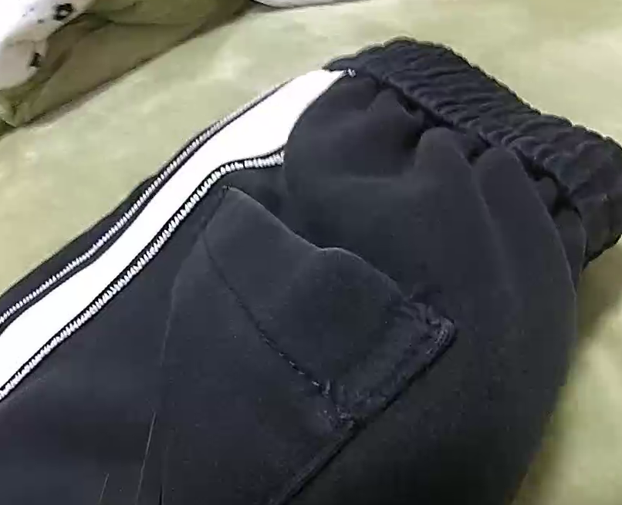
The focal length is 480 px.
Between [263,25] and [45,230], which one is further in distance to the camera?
[263,25]

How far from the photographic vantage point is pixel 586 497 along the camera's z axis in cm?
11.7

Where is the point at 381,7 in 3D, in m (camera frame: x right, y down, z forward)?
(0.080, -0.240, 0.423)

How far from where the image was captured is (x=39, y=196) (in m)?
0.373

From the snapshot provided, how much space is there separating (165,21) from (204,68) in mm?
148

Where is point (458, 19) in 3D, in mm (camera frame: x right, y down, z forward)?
(135, -198, 361)

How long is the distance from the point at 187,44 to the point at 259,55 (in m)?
0.163

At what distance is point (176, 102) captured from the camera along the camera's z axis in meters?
0.404

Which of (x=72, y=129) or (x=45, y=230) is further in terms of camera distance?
(x=72, y=129)

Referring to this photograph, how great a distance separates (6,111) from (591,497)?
69.4cm

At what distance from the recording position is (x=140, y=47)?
53.4cm

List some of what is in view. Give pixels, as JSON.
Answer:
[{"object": "elastic waistband", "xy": [505, 122]}, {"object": "back pocket", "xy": [319, 338]}]

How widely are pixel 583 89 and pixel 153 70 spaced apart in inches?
17.24

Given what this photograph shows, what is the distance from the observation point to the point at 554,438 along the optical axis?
0.133 metres

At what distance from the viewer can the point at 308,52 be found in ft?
1.282

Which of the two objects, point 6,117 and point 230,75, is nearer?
point 230,75

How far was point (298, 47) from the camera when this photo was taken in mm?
405

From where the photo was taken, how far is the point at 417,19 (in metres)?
0.379
